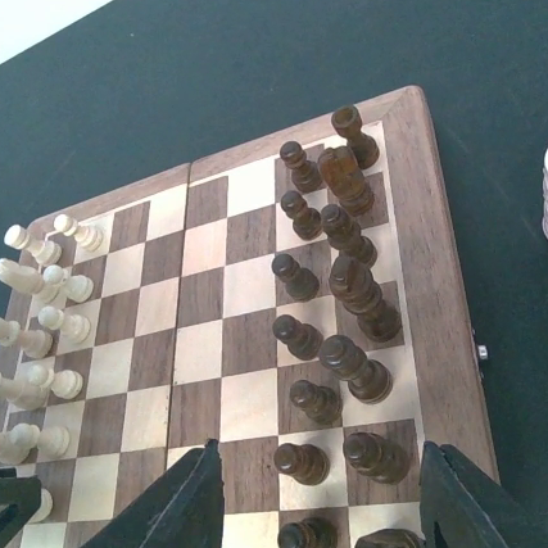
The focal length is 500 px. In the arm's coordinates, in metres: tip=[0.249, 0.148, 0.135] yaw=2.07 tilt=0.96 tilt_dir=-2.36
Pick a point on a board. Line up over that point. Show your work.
Board: pixel (181, 362)
Where the gripper would land: (442, 511)
Offset right in the picture ≈ -0.117 m
Offset up in the picture ≈ 0.071 m
Picture right, in the arm's axes = (cos(yaw), sin(yaw)) = (cos(2.07), sin(2.07)) = (-0.479, 0.878)
Picture up, in the arm's axes = (-sin(yaw), cos(yaw)) = (-0.878, -0.479)
Move = offset right * picture right + offset up * picture up = -0.117 * (-0.479, 0.878) + 0.071 * (-0.878, -0.479) = (-0.006, -0.137) m
Goal = tip + move = (0.249, 0.148) + (-0.006, -0.137) = (0.243, 0.011) m
Distance to move = sqrt((-0.006)^2 + (-0.137)^2) = 0.137 m
Lined up to begin with (within 0.02 m)? 0.137 >= 0.02, so no
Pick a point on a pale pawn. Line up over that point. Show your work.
Pale pawn: pixel (45, 253)
Where the gripper would land: (442, 511)
Offset right in the picture ≈ -0.228 m
Offset up in the picture ≈ 0.156 m
Picture right, in the arm's axes = (cos(yaw), sin(yaw)) = (cos(2.07), sin(2.07)) = (-0.479, 0.878)
Picture up, in the arm's axes = (-sin(yaw), cos(yaw)) = (-0.878, -0.479)
Move = offset right * picture right + offset up * picture up = -0.228 * (-0.479, 0.878) + 0.156 * (-0.878, -0.479) = (-0.028, -0.275) m
Goal = tip + move = (0.249, 0.148) + (-0.028, -0.275) = (0.221, -0.127) m
Distance to move = sqrt((-0.028)^2 + (-0.275)^2) = 0.276 m
Lined up to begin with (within 0.02 m)? 0.276 >= 0.02, so no
